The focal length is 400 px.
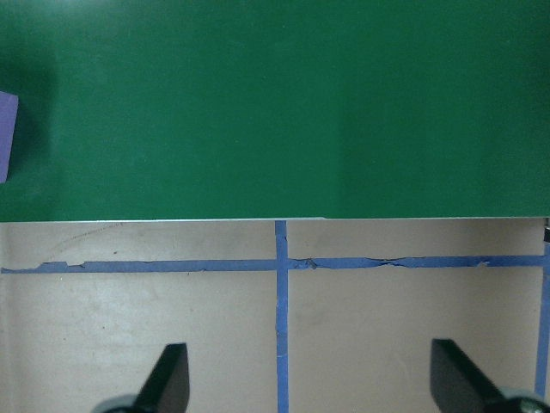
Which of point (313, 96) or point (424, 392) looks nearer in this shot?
point (313, 96)

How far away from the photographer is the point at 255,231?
35.4 cm

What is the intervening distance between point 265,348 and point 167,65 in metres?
0.26

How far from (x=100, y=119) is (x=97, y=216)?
67 millimetres

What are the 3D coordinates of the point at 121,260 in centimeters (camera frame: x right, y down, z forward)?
(-14.1, 4.9, 35.7)

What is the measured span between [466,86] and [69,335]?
0.39 m

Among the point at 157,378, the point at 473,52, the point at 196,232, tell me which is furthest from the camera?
the point at 196,232

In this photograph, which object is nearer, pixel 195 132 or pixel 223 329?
pixel 195 132

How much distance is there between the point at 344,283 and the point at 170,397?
0.26 m

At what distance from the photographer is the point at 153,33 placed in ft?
0.87

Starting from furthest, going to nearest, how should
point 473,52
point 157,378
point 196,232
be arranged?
point 196,232 → point 473,52 → point 157,378

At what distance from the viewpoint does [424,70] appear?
272 millimetres

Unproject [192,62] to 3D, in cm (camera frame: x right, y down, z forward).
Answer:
(-5.8, -9.7, 26.9)

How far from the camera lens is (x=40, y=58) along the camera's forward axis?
0.27m

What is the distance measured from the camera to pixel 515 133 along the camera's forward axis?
0.28m

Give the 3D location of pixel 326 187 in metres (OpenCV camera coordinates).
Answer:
(0.033, -0.013, 0.278)

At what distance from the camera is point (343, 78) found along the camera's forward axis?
10.70 inches

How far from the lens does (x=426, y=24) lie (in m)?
0.27

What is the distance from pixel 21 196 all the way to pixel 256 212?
0.16 metres

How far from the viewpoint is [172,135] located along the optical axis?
27.4 centimetres

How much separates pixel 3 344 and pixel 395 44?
16.61 inches

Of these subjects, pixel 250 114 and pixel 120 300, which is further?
pixel 120 300

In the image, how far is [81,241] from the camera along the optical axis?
355mm
